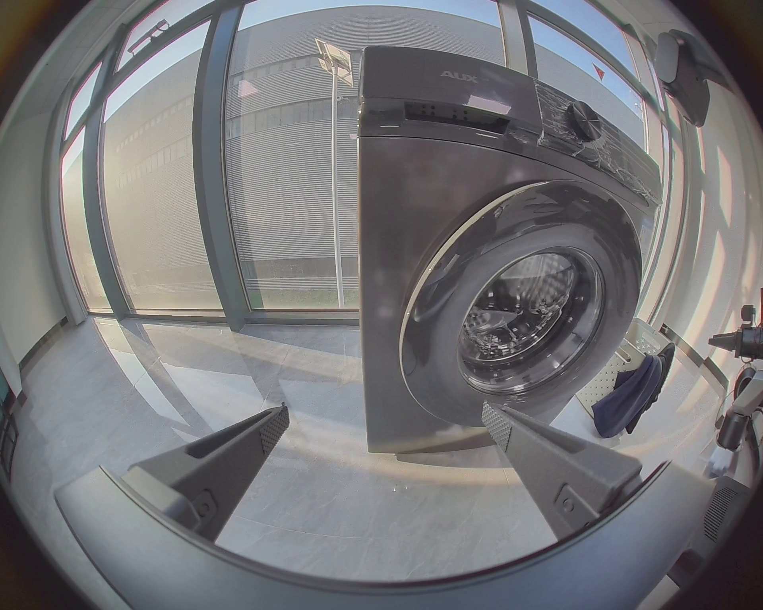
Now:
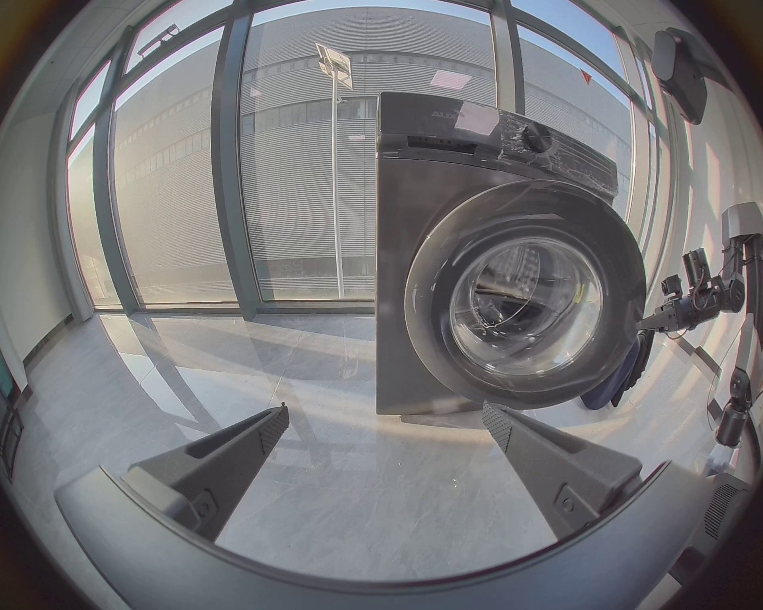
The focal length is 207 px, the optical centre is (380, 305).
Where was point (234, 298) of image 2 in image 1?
[220, 306]
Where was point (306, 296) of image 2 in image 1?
[298, 306]
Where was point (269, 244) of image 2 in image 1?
[258, 246]
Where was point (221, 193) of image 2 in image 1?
[203, 194]
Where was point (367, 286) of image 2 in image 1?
hidden
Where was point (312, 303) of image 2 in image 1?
[303, 313]
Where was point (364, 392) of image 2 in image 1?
[355, 423]
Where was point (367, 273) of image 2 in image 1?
hidden
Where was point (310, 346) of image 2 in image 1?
[299, 364]
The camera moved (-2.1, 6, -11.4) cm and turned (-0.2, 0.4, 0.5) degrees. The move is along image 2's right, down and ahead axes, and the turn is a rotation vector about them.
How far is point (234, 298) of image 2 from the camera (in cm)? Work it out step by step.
Same point in image 1: (220, 306)
Lens distortion: too large to triangulate
Depth by eye ≈ 120.2 cm
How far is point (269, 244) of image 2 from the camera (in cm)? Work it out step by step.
Same point in image 1: (258, 246)
Lens distortion: too large to triangulate
Depth by eye ≈ 109.4 cm
